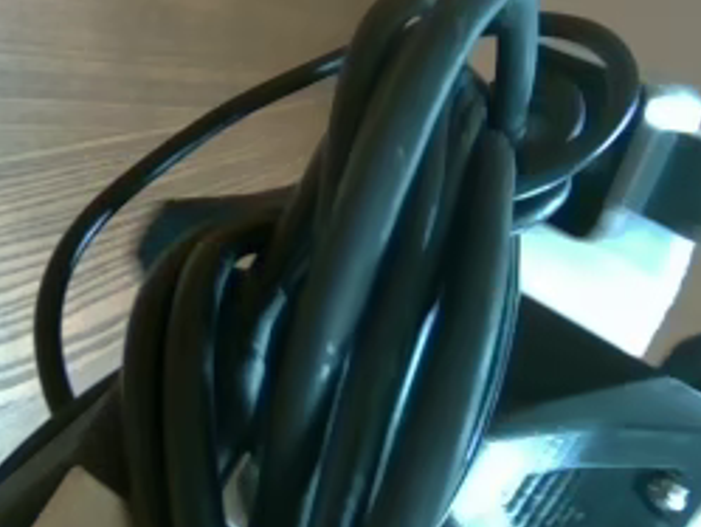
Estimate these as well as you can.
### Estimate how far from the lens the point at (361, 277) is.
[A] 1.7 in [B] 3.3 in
B

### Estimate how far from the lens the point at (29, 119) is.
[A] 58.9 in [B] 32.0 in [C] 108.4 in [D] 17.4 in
D

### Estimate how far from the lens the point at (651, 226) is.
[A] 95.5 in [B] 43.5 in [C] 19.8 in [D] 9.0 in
D

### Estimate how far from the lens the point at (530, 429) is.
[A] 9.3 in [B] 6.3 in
B

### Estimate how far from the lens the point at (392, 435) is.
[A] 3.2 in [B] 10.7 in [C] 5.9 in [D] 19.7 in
A

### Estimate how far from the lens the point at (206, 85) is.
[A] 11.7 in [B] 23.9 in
B

